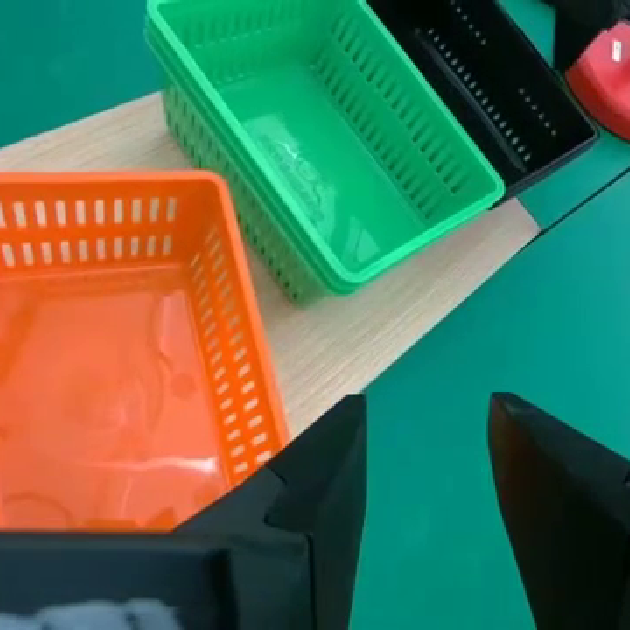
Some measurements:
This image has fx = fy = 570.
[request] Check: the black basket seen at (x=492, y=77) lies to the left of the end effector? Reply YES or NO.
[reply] NO
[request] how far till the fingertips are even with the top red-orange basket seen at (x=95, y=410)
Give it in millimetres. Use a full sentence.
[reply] To be level with the top red-orange basket seen at (x=95, y=410), the gripper must still advance 108 mm.
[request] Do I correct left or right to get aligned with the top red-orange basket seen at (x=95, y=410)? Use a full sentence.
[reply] Relative to my fingers, the top red-orange basket seen at (x=95, y=410) is on my left.
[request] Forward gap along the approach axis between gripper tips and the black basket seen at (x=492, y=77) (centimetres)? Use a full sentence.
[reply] For the fingertips to be even with the black basket seen at (x=492, y=77), the arm must advance 30 cm.
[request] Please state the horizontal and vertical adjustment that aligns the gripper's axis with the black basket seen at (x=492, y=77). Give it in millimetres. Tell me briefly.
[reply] Go 66 mm to the right and 73 mm up.
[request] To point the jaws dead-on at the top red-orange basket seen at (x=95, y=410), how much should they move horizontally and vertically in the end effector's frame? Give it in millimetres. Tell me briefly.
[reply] You'd move 125 mm to the left and 62 mm down.
